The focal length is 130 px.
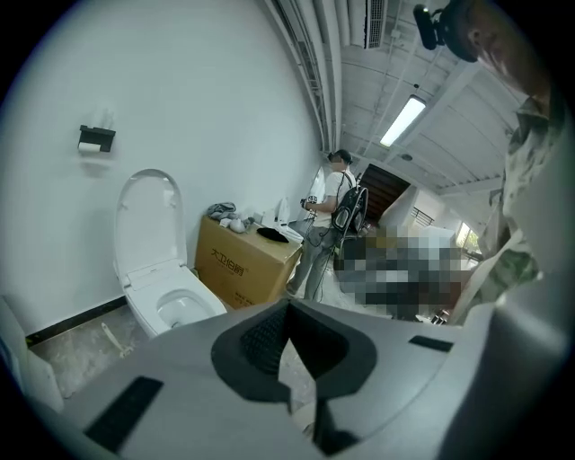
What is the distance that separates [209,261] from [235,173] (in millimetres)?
871

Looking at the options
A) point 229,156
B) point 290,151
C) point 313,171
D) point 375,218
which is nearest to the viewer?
point 229,156

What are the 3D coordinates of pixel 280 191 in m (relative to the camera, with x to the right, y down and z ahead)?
(-0.131, -0.719, 2.425)

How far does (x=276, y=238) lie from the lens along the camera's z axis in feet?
4.297

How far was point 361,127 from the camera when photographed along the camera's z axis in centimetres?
223.5

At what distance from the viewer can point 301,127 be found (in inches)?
77.44

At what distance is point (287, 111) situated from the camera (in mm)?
1426

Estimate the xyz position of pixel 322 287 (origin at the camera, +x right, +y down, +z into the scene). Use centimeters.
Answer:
(56.9, 92.6, 207.5)

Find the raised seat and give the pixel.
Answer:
[148, 224]

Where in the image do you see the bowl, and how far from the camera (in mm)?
[179, 311], 594 mm

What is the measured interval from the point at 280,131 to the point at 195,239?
1626 mm

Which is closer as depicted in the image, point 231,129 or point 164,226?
point 164,226

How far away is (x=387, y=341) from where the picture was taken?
4.3 centimetres

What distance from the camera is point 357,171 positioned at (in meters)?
4.143

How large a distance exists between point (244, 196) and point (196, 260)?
34.82 inches

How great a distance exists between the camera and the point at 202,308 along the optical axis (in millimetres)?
628

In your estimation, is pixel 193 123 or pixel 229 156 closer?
pixel 193 123

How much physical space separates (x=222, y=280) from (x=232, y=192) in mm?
860

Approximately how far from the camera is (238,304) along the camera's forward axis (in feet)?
3.506
